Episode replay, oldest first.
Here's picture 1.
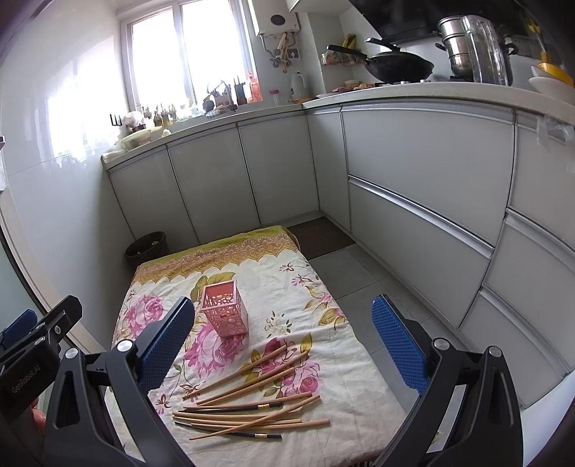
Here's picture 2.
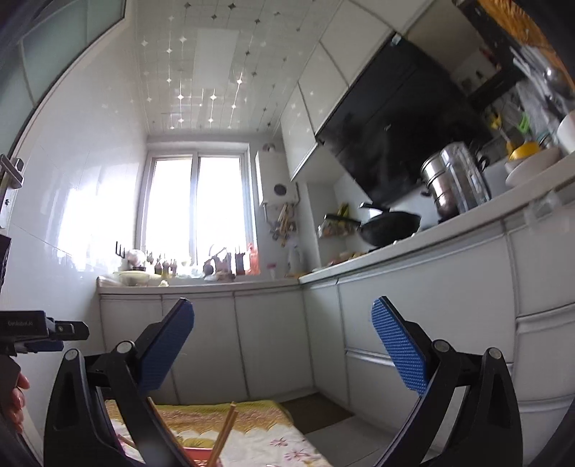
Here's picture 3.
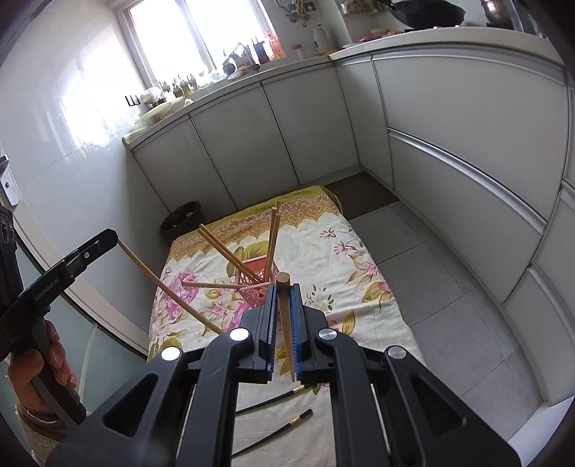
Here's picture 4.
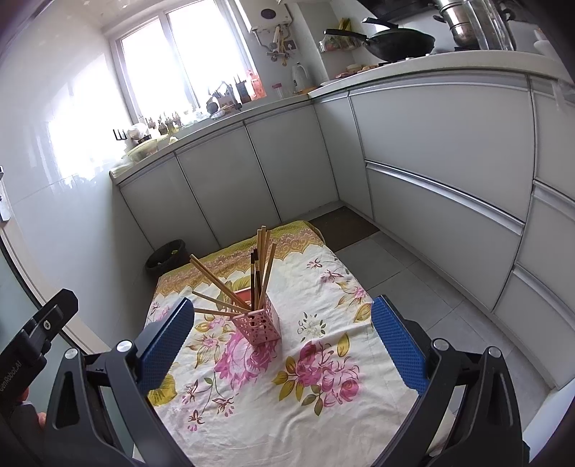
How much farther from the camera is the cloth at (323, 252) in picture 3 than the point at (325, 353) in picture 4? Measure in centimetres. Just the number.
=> 16.6
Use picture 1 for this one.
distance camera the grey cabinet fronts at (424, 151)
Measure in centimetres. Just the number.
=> 50.0
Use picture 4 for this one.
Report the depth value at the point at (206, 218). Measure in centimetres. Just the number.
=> 121.7
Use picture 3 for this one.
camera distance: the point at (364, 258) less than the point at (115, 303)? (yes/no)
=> Yes
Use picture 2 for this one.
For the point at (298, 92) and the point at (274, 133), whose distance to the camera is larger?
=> point at (274, 133)
